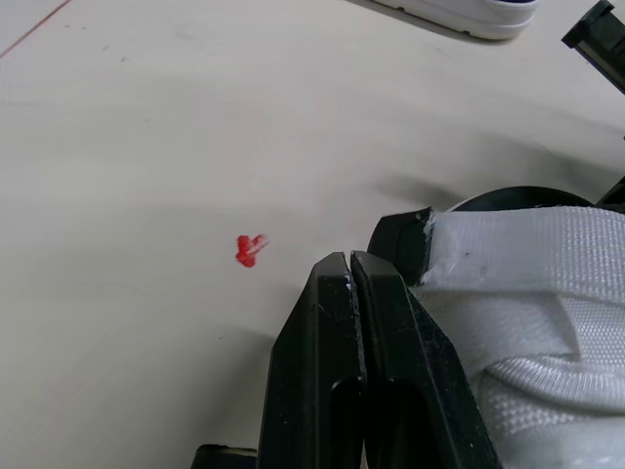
> distance from the white webbing seen at (x=548, y=293) to pixel (x=502, y=330)?
14 millimetres
> For pixel (x=165, y=41) and the white webbing seen at (x=548, y=293), how much farther from the camera is the first?
119 millimetres
> please estimate depth for pixel (x=570, y=364)
73 millimetres
> Could you estimate how far pixel (x=455, y=33) is from the camera?
253 millimetres
> I want to know how far pixel (x=557, y=443) is from the camera.
66 millimetres
> For my depth test, please say which of pixel (x=502, y=330) and pixel (x=430, y=259) is the farther object.
Pixel (x=430, y=259)
